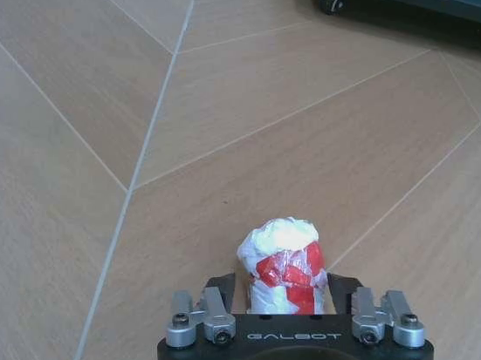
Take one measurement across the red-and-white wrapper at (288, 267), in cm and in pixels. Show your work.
Real size ≈ 4.6 cm
Opposite edges: (251, 275), (323, 261)
Apparent size = sqrt((323 - 251)^2 + (275 - 261)^2) = 73 px
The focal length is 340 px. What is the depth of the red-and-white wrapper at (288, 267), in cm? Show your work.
Distance = focal length * real size / apparent size = 340 * 4.6 / 73 = 21.4 cm
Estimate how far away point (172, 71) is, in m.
0.358
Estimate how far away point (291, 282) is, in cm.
20.1
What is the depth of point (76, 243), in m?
0.226
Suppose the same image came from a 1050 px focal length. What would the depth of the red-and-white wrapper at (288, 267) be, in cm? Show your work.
Distance = focal length * real size / apparent size = 1050 * 4.6 / 73 = 66.2 cm
